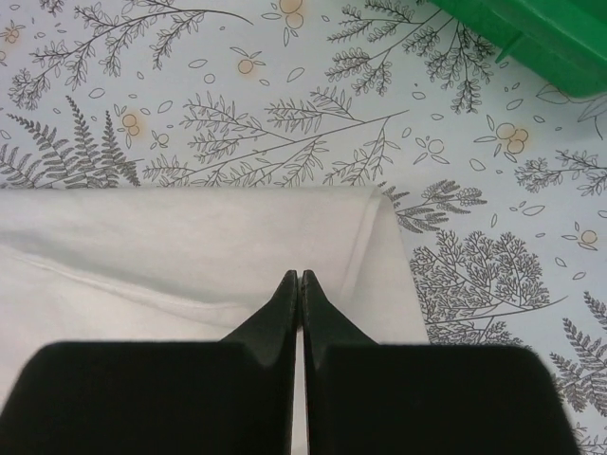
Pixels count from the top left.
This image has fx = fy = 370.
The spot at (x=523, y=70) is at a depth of 194 mm.
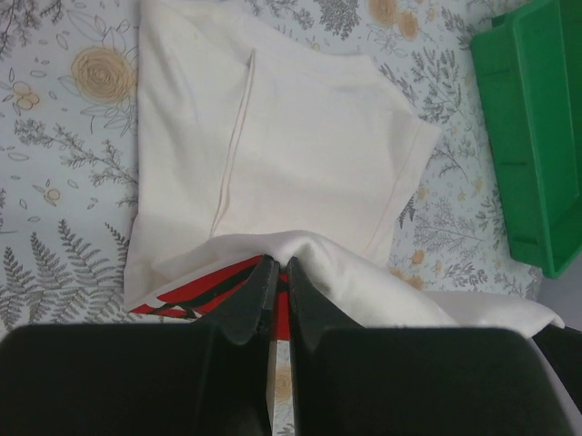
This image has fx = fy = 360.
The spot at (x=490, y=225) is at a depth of 521 mm.
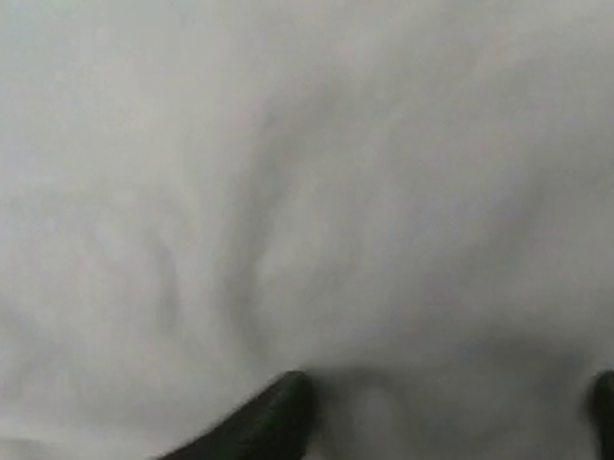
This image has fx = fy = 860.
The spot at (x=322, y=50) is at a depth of 143 mm.
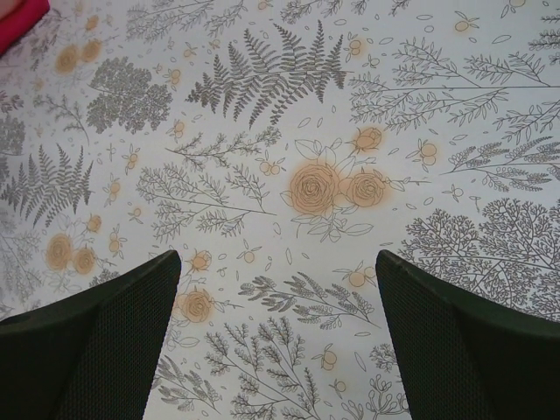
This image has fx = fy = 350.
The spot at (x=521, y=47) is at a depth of 235 mm.
